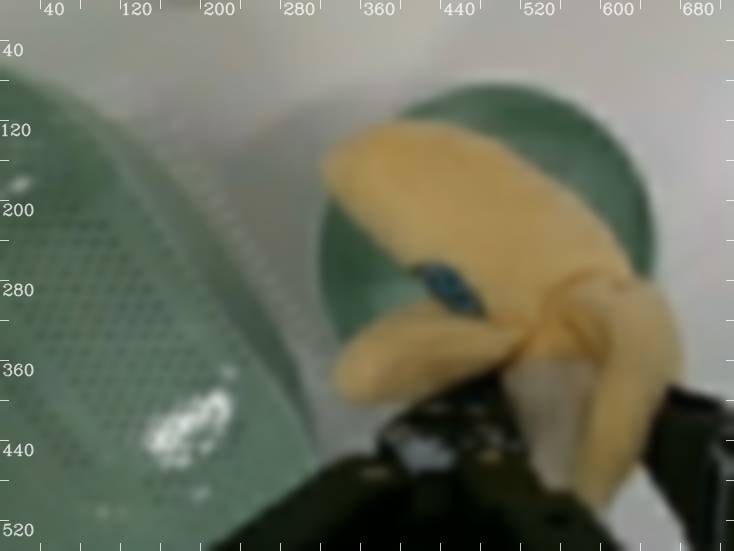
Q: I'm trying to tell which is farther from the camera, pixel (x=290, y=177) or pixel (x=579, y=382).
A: Pixel (x=290, y=177) is the more distant one.
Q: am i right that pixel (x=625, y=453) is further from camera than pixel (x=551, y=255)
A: no
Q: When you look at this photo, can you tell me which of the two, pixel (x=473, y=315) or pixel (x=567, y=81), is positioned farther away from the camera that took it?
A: That's pixel (x=567, y=81).
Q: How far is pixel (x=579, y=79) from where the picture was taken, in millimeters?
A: Pixel (x=579, y=79) sits about 313 mm away.
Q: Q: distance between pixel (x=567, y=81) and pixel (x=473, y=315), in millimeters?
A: ~188 mm
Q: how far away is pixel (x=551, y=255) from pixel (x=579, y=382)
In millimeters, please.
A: Looks like 31 mm.
